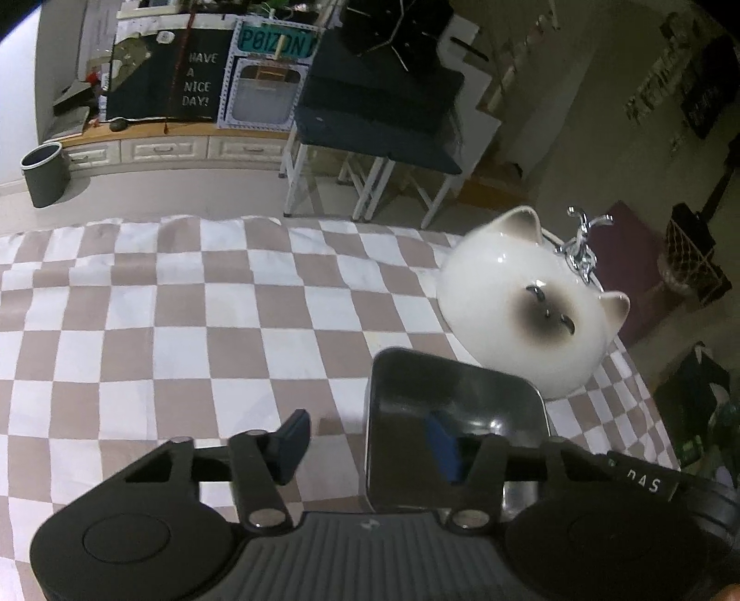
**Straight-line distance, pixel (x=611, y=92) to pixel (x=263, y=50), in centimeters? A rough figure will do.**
roughly 226 cm

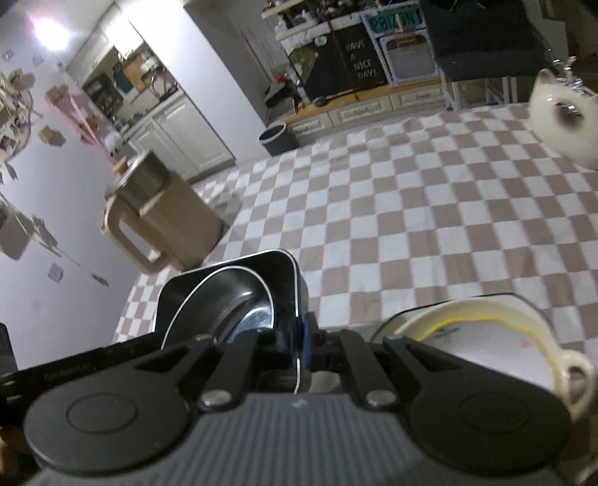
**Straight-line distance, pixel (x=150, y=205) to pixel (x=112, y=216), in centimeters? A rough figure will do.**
roughly 7 cm

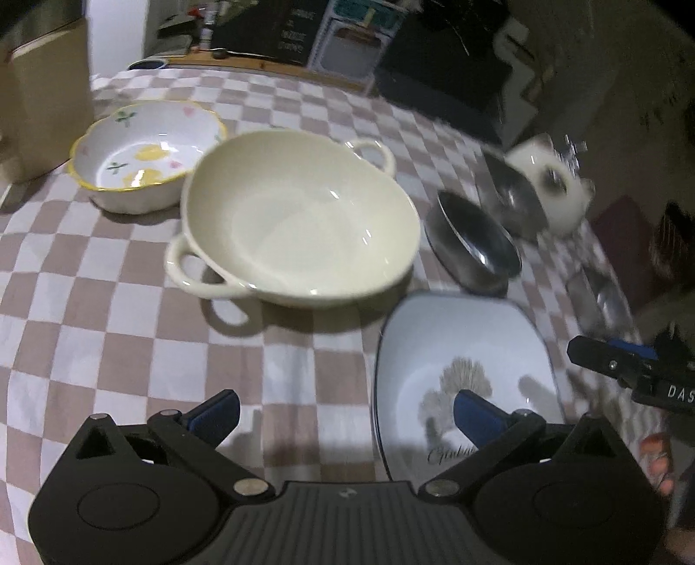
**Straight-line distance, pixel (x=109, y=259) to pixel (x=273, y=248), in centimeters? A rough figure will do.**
roughly 14 cm

